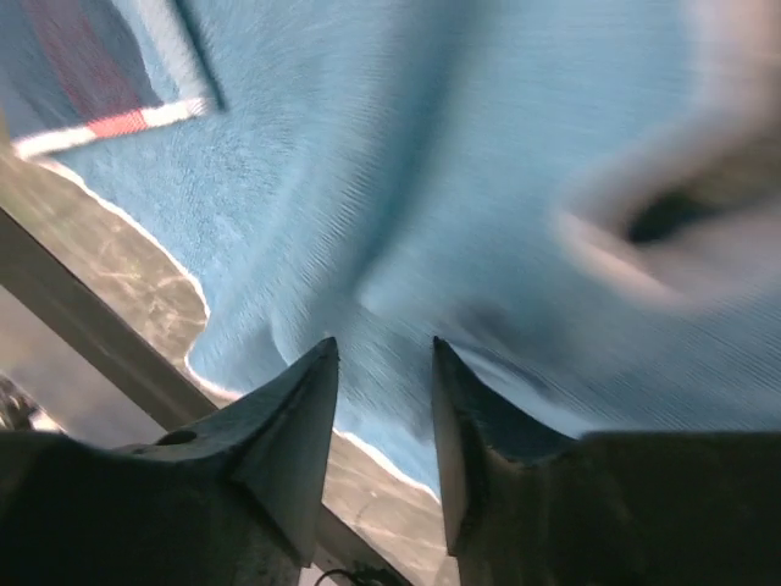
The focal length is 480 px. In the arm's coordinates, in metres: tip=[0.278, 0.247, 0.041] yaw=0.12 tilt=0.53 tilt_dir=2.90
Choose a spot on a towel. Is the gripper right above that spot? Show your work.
Towel: pixel (416, 171)
Going straight down, the gripper lands at: (423, 299)
Gap right in the picture ≈ -0.003 m
Gap up in the picture ≈ 0.048 m
Picture right, in the arm's axes = (cos(yaw), sin(yaw)) = (cos(0.12), sin(0.12)) = (0.993, 0.120)
Picture up, in the arm's axes = (-sin(yaw), cos(yaw)) = (-0.120, 0.993)
Move = gap right * picture right + gap up * picture up = -0.003 * (0.993, 0.120) + 0.048 * (-0.120, 0.993) = (-0.009, 0.047) m
Goal = tip + move = (0.278, 0.247) + (-0.009, 0.047) = (0.269, 0.294) m
Length of the move = sqrt((-0.009)^2 + 0.047^2) = 0.048 m
Lined up (within 0.02 m)? 0.048 >= 0.02, so no
